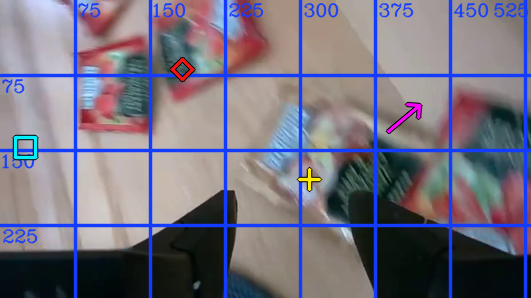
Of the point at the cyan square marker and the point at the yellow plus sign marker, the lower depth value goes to the point at the yellow plus sign marker.
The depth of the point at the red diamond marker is 17 centimetres.
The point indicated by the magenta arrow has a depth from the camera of 12 centimetres.
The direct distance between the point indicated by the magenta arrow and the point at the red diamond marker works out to 14 centimetres.
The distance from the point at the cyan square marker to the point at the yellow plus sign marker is 27 centimetres.
